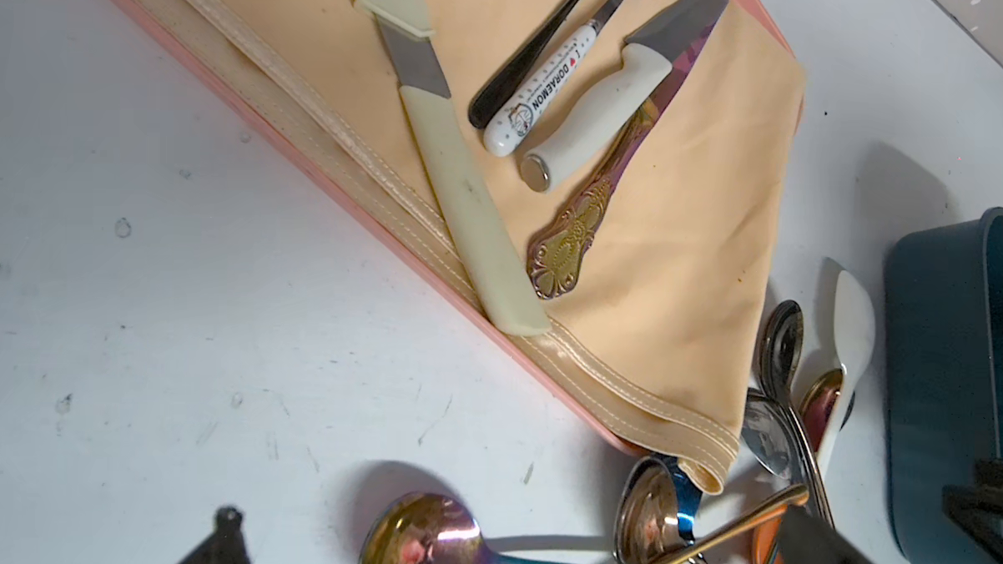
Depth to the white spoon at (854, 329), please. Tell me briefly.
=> That's 386 millimetres.
